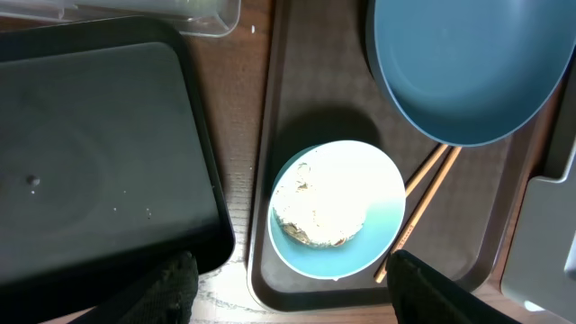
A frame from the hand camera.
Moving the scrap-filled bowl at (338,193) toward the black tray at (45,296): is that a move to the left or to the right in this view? Left.
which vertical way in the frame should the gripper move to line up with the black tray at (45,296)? Down.
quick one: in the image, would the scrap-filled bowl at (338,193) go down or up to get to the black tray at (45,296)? Down.
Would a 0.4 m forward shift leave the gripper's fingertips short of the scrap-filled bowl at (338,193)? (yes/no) No.
